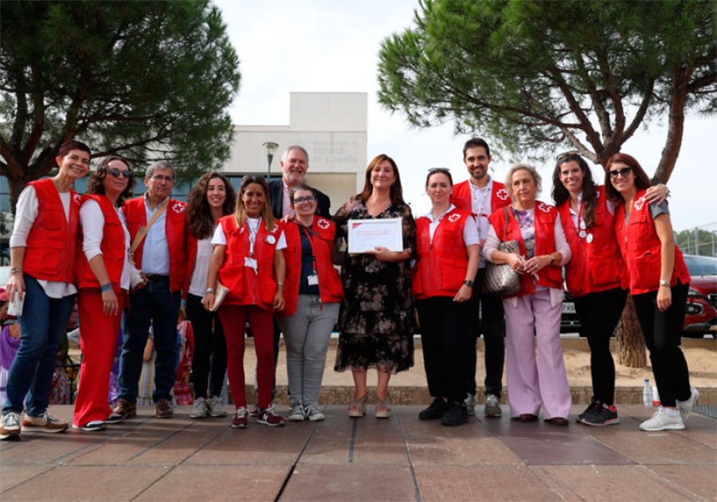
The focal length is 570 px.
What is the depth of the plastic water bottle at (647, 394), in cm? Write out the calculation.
Edges: (648, 379), (648, 407)
True span ≈ 25.3 cm
Apparent span = 407 − 379 = 28 px
Distance = focal length × true span ÷ apparent span = 570 × 25.3 ÷ 28 = 515.0 cm
